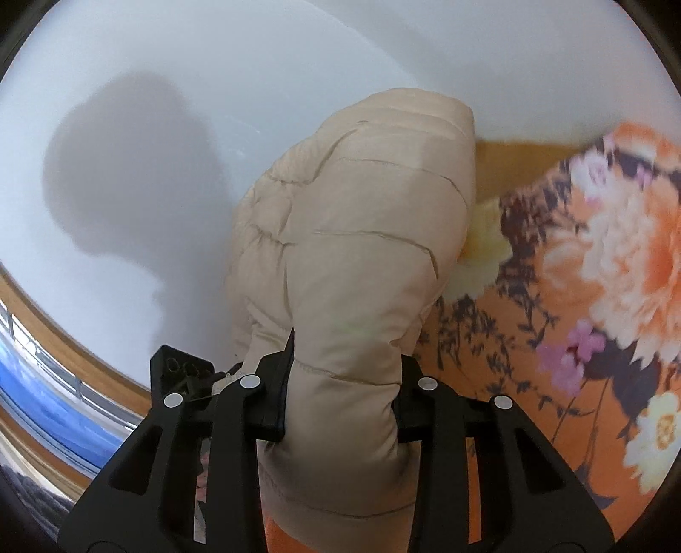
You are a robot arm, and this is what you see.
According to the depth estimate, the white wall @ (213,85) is 28.5 cm from the camera.
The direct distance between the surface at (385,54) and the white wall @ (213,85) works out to 25.7 cm.
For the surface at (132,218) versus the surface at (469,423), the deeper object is the surface at (132,218).
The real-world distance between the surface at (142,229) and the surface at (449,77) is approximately 47.9 cm.
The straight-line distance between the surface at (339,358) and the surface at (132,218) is 43.5 cm.
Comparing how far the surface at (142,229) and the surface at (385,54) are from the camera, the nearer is the surface at (385,54).
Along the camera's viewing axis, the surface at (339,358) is 7.8 cm out.
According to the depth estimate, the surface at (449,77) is 19.3 cm from the camera.
